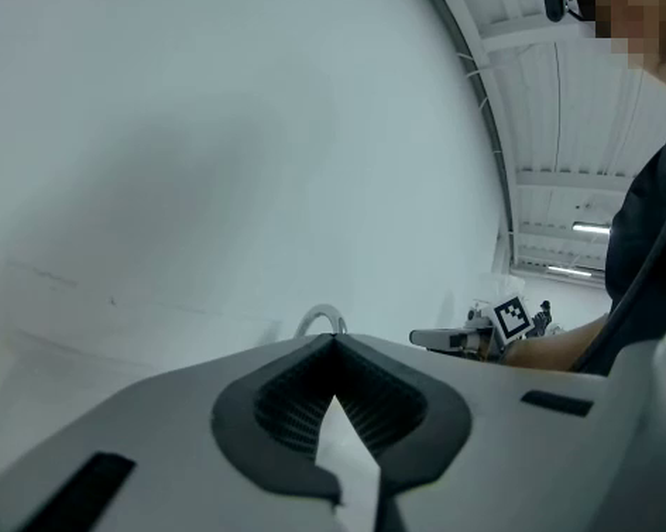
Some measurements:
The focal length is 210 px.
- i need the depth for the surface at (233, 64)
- 0.3m
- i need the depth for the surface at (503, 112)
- 1.2m
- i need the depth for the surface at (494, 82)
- 1.0m
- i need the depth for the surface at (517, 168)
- 2.1m
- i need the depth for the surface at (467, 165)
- 1.2m
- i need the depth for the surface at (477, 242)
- 1.7m
